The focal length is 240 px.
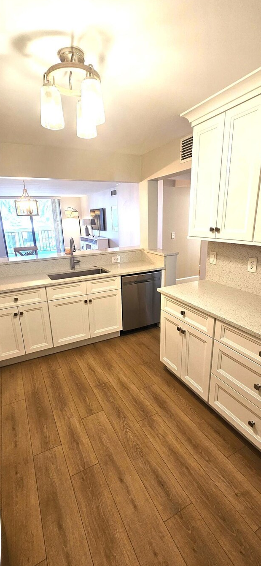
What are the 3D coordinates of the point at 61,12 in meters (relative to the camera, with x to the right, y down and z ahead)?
(-0.30, -1.18, 1.09)

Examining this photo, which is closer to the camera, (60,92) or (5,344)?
(60,92)

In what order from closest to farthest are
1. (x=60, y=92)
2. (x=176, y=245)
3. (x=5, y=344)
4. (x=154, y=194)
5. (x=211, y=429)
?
(x=60, y=92) < (x=211, y=429) < (x=5, y=344) < (x=154, y=194) < (x=176, y=245)

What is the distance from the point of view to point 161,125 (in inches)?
96.1

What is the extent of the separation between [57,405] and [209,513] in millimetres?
1344

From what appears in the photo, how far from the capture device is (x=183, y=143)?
2.61 metres

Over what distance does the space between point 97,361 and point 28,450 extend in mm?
1115

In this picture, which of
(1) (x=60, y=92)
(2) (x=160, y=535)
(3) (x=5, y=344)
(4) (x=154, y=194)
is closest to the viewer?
(2) (x=160, y=535)

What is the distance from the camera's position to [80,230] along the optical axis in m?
9.49

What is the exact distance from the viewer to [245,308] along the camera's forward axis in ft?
5.78

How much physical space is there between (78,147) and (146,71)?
5.27 feet

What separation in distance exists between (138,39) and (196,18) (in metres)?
0.30

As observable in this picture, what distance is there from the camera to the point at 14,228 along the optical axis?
326 inches

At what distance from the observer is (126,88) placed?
5.76ft

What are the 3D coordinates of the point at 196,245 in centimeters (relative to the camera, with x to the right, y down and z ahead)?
(145, -82, 534)

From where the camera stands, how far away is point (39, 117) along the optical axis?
7.18 ft

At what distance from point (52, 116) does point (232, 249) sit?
5.56ft

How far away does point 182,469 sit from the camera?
5.07ft

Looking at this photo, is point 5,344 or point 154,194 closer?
point 5,344

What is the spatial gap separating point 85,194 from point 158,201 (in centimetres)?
449

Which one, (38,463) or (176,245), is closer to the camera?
(38,463)

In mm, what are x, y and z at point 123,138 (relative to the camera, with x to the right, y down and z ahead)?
(-77, -1649, 2807)

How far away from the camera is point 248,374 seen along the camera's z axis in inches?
61.2
